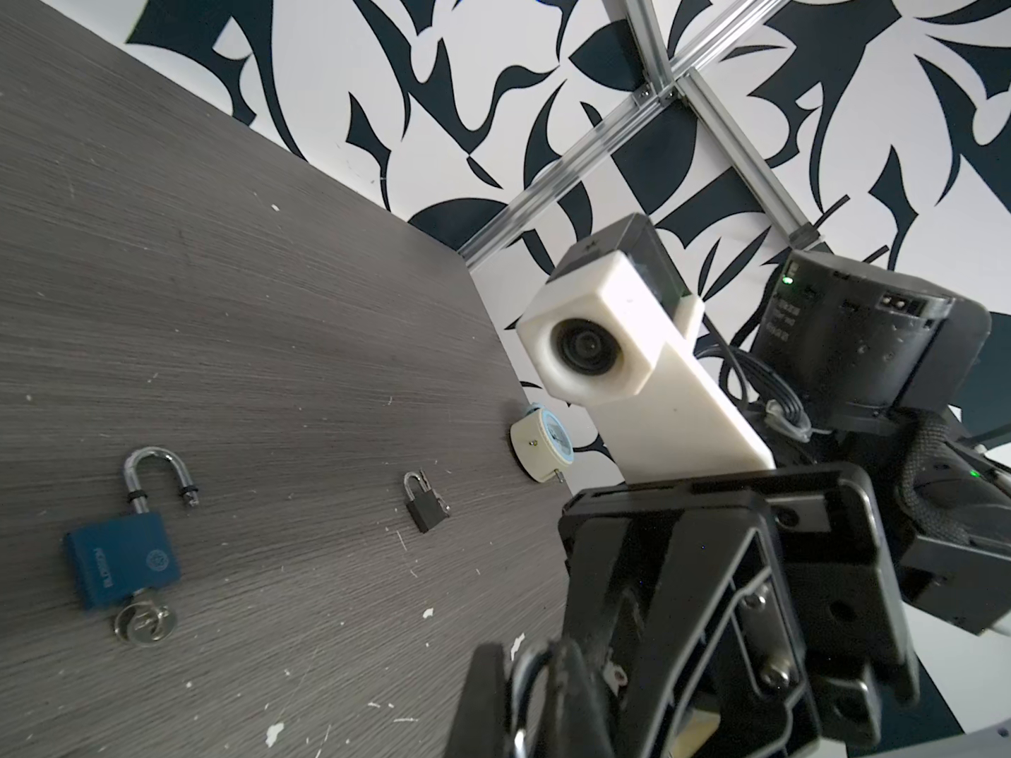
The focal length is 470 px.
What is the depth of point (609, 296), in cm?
11.7
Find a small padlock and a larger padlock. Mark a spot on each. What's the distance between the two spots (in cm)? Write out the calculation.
Small padlock: at (426, 507), depth ≈ 41.9 cm
Larger padlock: at (120, 554), depth ≈ 21.8 cm
Difference across the image ≈ 10.4 cm
Depth difference = 41.9 − 21.8 = 20.1 cm
Total distance = √(difference across the image² + depth difference²) = √(10.4² + 20.1²) = 22.6 cm
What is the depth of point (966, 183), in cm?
58.3
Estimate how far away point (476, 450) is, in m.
0.561
